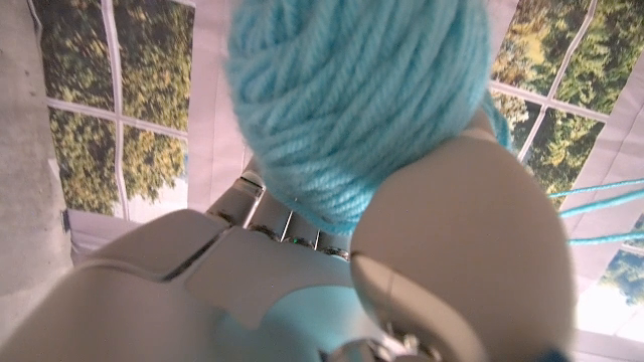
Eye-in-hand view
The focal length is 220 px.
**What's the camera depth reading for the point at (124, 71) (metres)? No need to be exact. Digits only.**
0.38

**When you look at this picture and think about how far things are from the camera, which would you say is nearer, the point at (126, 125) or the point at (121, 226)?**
point at (126, 125)

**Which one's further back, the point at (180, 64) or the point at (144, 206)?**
point at (144, 206)

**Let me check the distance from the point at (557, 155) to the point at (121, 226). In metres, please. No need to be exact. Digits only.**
0.87

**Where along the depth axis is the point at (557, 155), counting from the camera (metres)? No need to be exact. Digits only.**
0.41

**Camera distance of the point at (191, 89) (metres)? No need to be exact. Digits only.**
0.39

